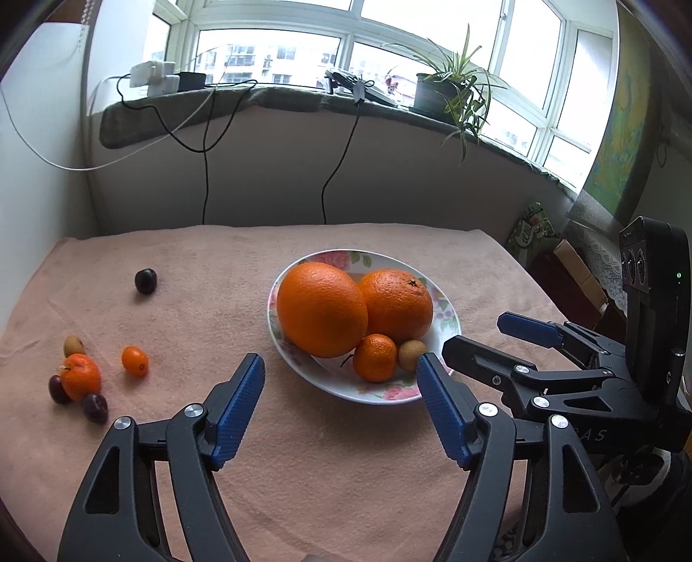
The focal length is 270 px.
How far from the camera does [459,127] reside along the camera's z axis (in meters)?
0.403

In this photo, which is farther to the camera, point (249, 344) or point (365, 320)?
point (249, 344)

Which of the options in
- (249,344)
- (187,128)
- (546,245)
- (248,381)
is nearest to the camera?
(248,381)

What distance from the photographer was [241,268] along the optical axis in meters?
0.288

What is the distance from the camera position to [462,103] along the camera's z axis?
0.384 m

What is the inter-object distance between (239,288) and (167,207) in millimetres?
305

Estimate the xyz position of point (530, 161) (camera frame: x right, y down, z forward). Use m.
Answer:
(0.607, -0.405, 0.623)

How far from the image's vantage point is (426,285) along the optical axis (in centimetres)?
27.9

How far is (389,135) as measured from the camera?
457mm

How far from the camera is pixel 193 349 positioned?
0.200m

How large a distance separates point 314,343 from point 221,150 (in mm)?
388

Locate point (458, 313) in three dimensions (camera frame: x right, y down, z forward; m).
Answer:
(0.141, 0.031, 0.297)

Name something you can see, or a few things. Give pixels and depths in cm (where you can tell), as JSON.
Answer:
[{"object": "kumquat", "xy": [134, 360], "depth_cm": 16.0}, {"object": "brown longan", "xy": [74, 346]}, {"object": "windowsill", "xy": [260, 97], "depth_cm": 34.2}, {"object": "floral white bowl", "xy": [381, 396], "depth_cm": 17.5}, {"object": "lone dark plum", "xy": [145, 280], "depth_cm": 22.4}, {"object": "mandarin", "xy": [80, 375]}]

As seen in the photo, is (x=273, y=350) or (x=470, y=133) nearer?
(x=273, y=350)

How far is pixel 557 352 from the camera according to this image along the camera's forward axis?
10.75 inches

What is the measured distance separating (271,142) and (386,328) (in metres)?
0.377

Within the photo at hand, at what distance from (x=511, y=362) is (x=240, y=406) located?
12.0 centimetres

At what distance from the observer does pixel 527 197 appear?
2.247ft
